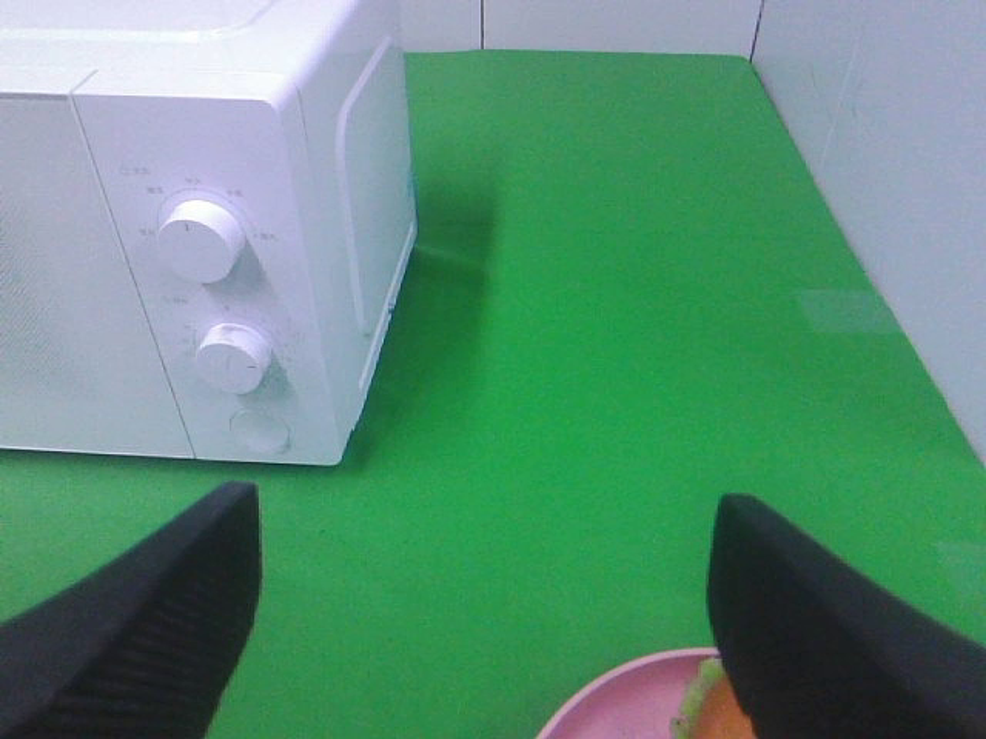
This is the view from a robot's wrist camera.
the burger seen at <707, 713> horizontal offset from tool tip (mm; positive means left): -84
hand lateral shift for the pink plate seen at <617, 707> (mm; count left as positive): -60
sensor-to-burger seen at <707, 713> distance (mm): 298
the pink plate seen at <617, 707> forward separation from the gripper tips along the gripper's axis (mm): 172
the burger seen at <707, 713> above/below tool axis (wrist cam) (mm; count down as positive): +167
